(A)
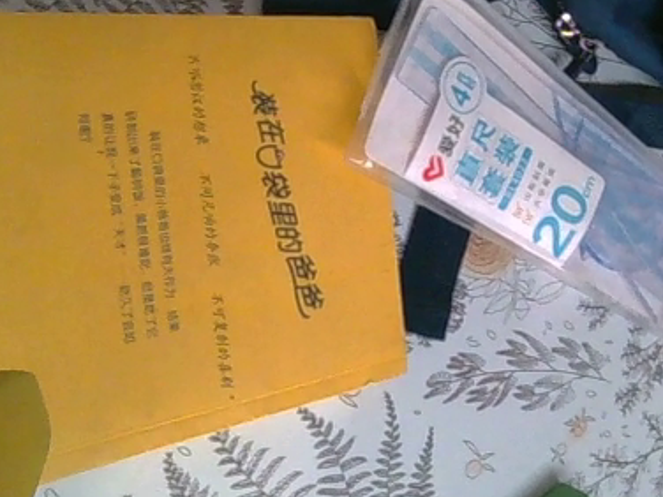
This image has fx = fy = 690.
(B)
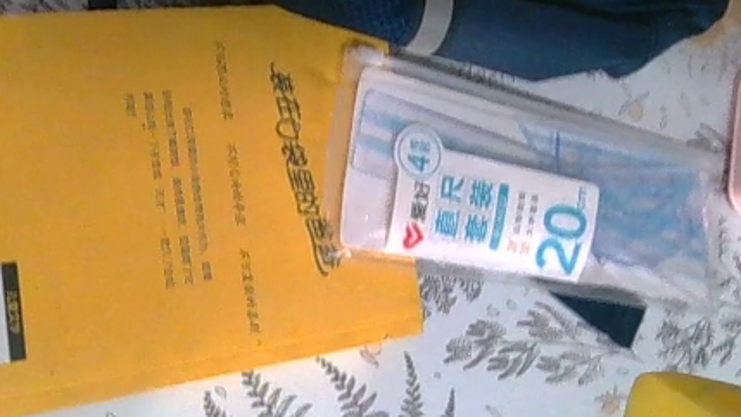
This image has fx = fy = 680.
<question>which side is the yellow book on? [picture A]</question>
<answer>left</answer>
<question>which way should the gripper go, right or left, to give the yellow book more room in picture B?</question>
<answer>right</answer>
